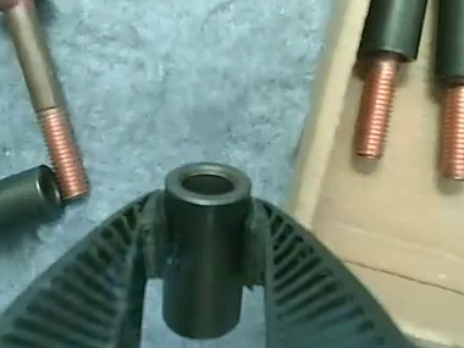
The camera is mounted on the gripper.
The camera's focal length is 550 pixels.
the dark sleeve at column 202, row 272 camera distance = 11.1 centimetres
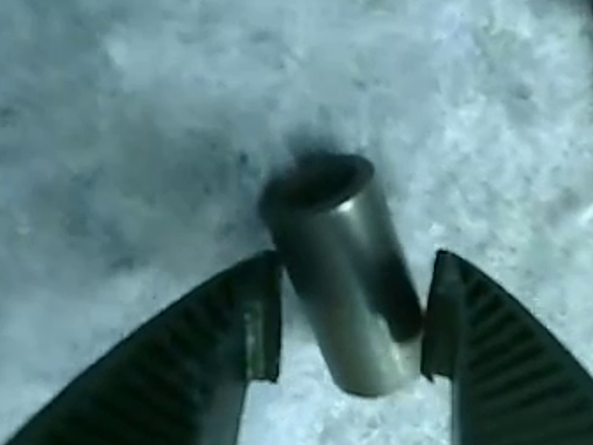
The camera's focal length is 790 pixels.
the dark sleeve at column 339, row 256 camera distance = 11.2 centimetres
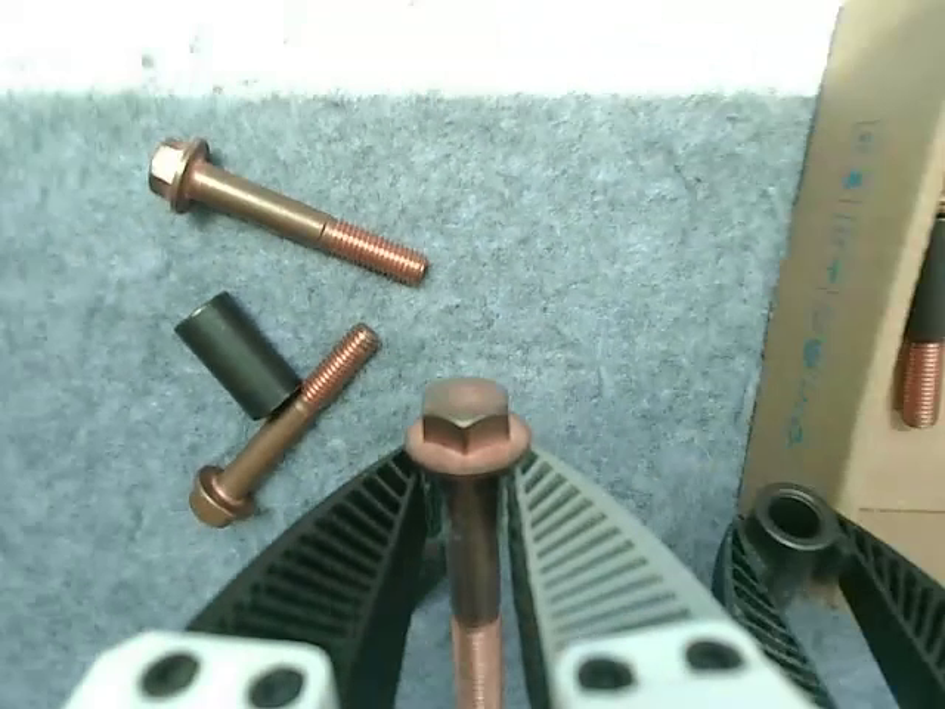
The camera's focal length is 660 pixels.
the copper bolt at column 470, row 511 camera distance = 11.3 centimetres
